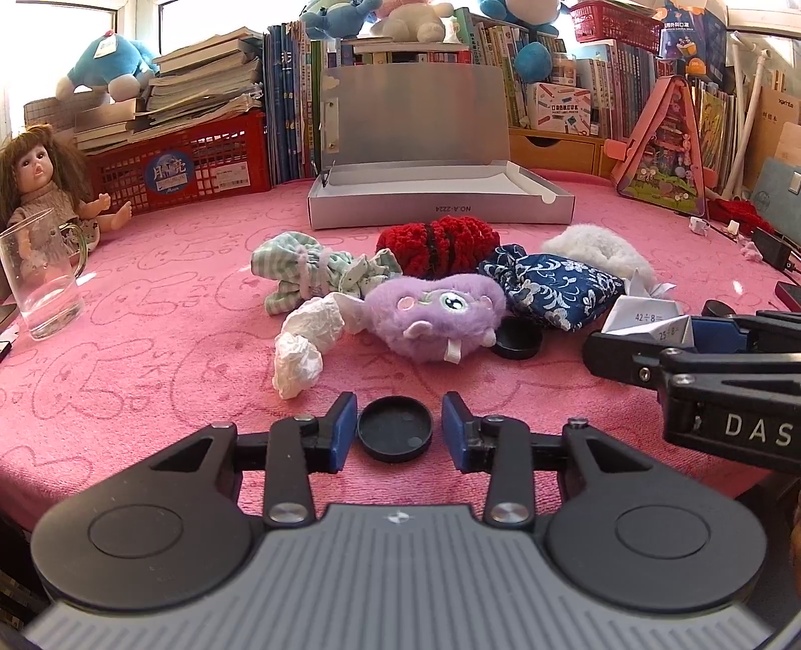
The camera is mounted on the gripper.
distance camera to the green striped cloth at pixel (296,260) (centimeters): 22.2
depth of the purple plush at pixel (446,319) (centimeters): 17.7
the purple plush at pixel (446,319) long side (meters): 0.073
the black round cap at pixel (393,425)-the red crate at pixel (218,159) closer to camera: black round cap
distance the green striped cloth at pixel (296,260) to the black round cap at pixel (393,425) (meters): 0.121
